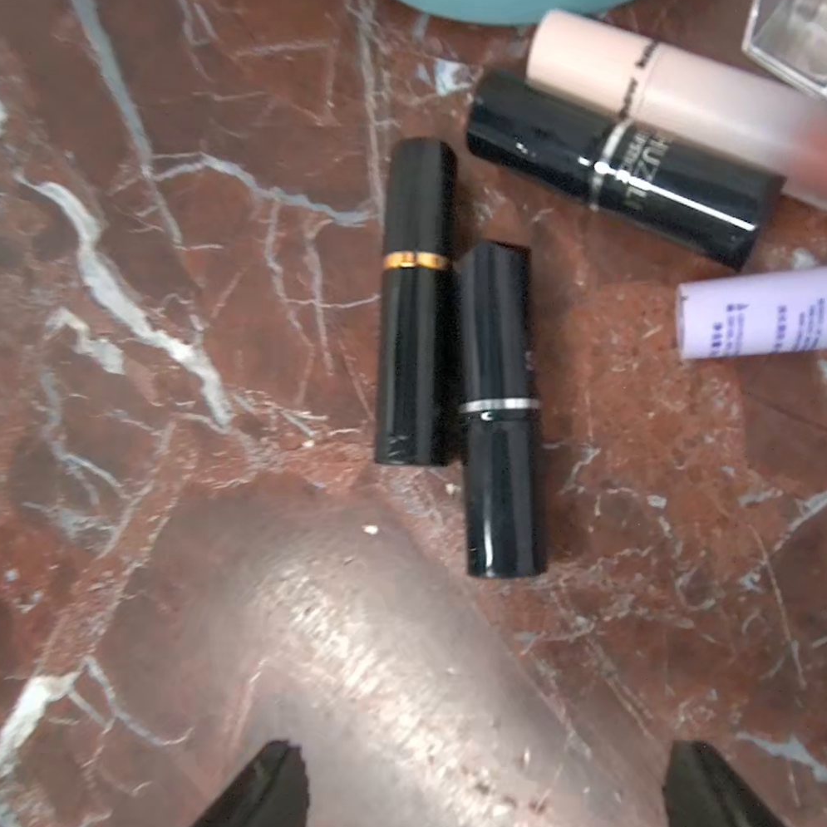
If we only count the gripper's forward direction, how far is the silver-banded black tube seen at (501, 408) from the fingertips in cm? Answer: 5.9
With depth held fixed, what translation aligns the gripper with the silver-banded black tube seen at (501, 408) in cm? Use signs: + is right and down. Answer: (+0.3, -3.6)
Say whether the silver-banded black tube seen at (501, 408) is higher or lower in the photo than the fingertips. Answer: higher
